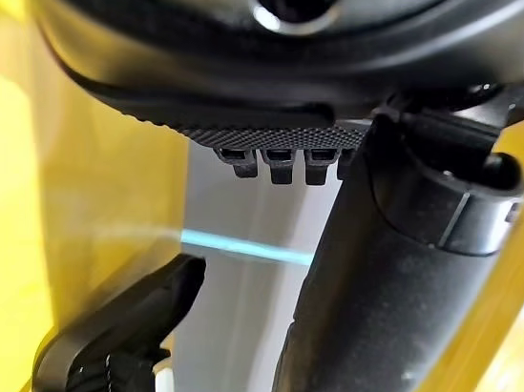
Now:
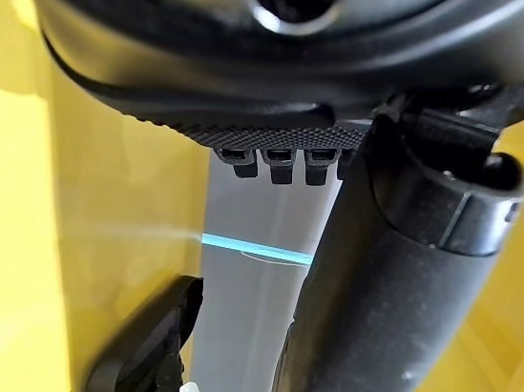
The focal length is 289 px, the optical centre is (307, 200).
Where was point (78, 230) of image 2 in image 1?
[69, 245]
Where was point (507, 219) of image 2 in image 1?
on the gripper
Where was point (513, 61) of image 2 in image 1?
on the gripper
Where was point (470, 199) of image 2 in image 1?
on the gripper
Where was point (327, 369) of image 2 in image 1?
on the gripper
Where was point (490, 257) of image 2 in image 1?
on the gripper
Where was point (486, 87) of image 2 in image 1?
on the gripper
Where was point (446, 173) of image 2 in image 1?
on the gripper
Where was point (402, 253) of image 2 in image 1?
on the gripper
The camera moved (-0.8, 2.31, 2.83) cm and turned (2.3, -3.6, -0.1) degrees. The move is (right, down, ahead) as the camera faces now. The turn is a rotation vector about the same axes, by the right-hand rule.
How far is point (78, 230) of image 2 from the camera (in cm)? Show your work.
Match in image 1: (69, 245)
Lens distortion: small
Without the rotation = (69, 245) rotated by (-2.3, 3.6, 0.1) degrees = (96, 254)
Disparity in y = 254 − 230 = 24 px
Pixels from centre = 254 − 200 = 54 px
Depth = (focal length × move down − pixels from centre × move ahead) ÷ disparity = (289 × 2.31 − 54 × 2.83) ÷ 24 = (667.59 − 152.82) ÷ 24 = 514.77 ÷ 24 = 21.4 cm
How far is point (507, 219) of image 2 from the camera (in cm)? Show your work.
Match in image 1: it moves with the camera, so can't triangulate
Depth ≈ 6.8 cm
